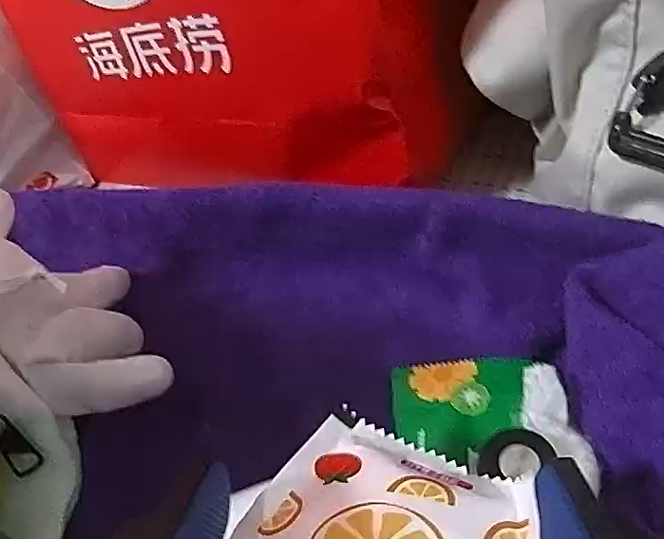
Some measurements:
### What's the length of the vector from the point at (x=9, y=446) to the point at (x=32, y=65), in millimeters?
216

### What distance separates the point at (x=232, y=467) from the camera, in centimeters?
19.0

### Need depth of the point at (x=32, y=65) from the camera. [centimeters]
29.2

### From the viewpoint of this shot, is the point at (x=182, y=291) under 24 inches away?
Yes

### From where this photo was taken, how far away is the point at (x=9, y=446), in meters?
0.185

